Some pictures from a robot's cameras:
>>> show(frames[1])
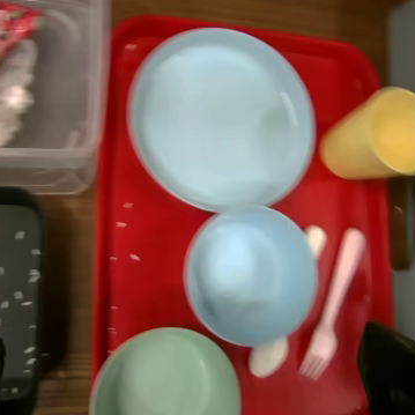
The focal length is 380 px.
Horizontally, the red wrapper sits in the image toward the left.
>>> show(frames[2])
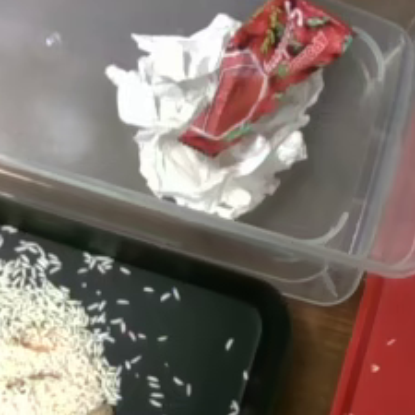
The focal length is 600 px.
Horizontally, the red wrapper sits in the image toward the right.
